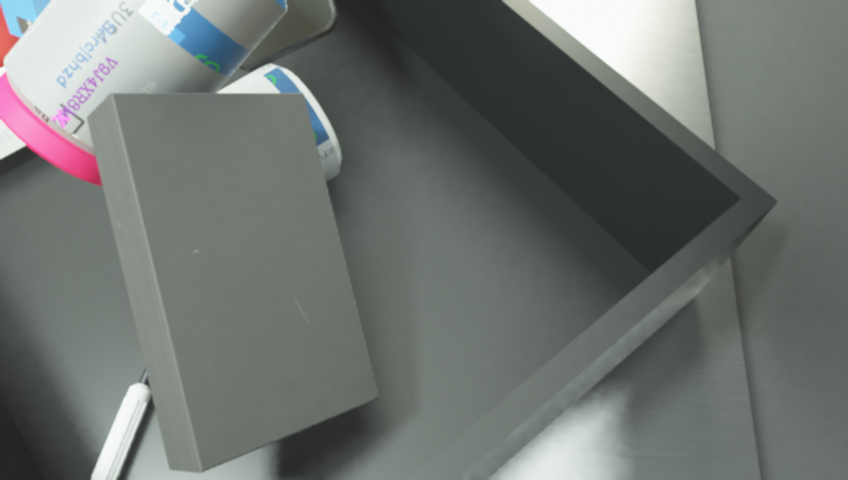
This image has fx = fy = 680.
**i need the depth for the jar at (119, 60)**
32.6cm

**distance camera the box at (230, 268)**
32.9cm

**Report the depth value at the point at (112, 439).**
39.6cm

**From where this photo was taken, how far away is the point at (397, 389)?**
42.4cm

